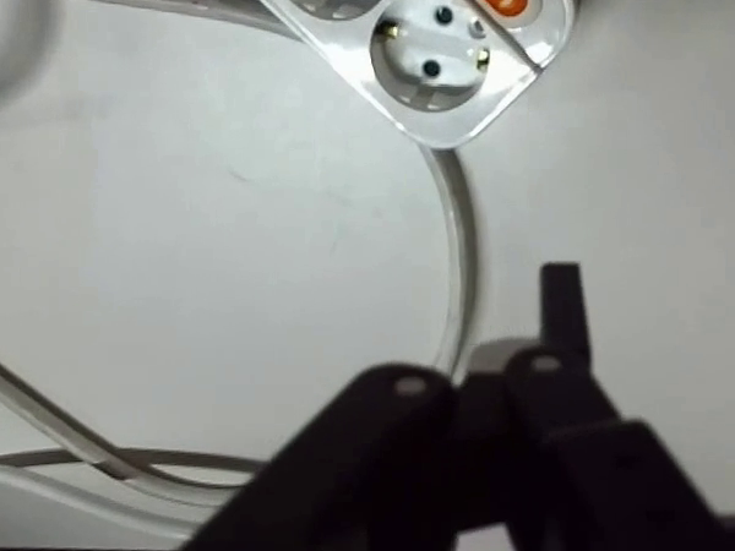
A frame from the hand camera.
**Do you think the point at (543, 432) or the point at (185, 108) is closer to the camera?**
The point at (543, 432)

**Where along the depth axis is the point at (475, 124), counting from the camera? (Unit: metres)**
0.294 m

**Say which is more distant from the camera: the point at (500, 207) or the point at (98, 300).**
The point at (98, 300)

**Along the viewing direction, how far away is the point at (423, 175)? (Unit: metres)**
0.350 m

**Estimate how far from the lens the point at (167, 175) is. (Unit: metres)**
0.374 m

